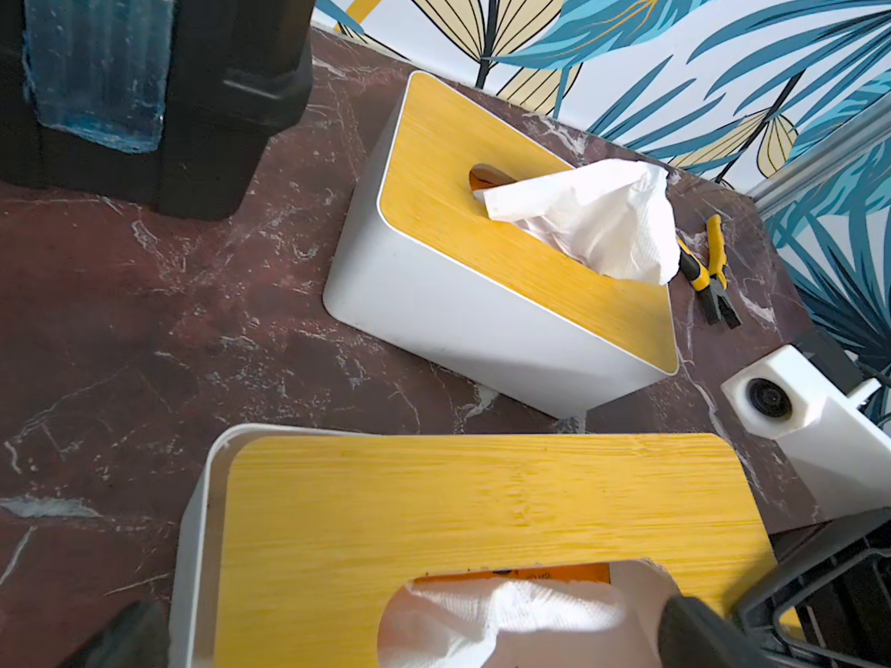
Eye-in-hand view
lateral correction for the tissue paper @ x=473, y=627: Right
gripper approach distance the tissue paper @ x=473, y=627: 5 cm
